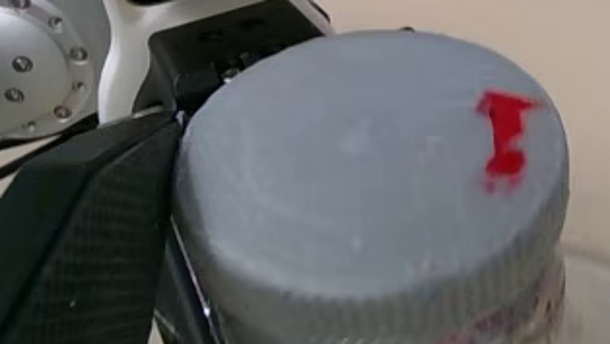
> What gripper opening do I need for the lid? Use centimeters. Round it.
5cm
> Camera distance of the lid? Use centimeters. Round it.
9cm
